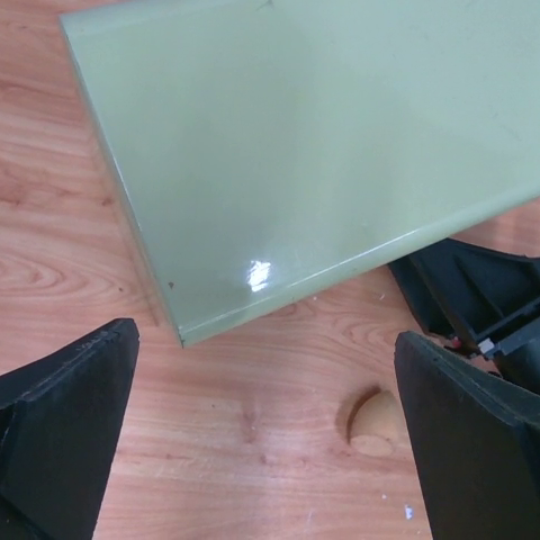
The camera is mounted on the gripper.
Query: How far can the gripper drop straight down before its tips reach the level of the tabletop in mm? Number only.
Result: 248
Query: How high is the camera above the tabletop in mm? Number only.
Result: 393
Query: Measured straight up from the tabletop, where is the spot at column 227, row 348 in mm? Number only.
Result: 0
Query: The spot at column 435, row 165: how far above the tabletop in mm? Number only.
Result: 185
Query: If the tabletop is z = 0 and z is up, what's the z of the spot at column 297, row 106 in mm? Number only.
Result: 193
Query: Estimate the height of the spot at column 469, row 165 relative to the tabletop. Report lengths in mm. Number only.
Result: 184
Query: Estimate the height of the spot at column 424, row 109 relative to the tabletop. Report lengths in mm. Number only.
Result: 190
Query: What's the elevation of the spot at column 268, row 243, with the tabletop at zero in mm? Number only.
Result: 184
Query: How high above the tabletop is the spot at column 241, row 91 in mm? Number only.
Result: 196
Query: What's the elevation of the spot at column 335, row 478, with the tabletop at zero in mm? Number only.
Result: 0
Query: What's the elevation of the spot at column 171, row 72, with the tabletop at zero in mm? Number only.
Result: 199
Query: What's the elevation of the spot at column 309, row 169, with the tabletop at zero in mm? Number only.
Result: 188
